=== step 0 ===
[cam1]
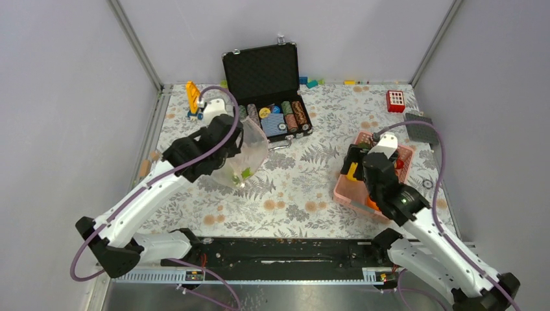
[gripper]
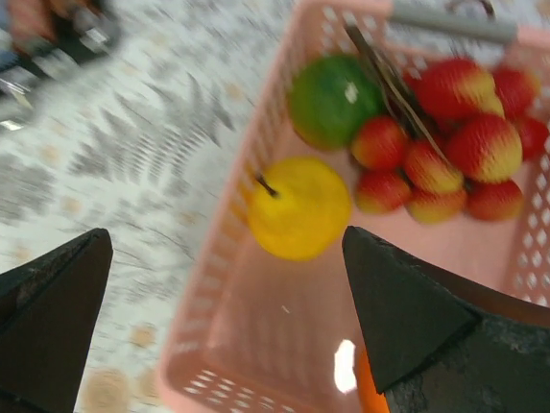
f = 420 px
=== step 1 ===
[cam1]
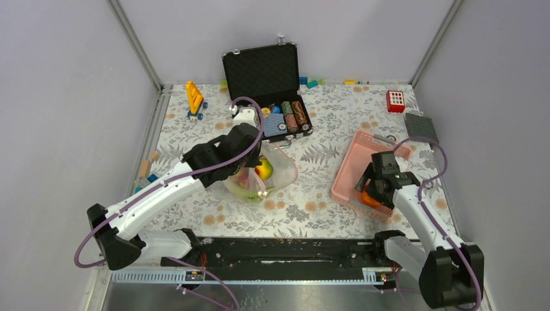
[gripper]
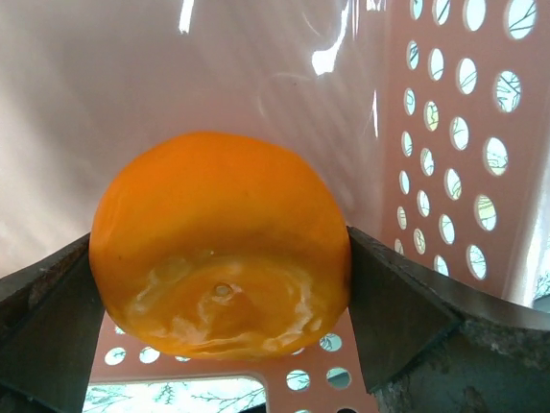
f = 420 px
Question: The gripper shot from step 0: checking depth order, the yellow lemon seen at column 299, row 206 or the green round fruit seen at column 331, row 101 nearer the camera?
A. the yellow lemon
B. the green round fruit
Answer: A

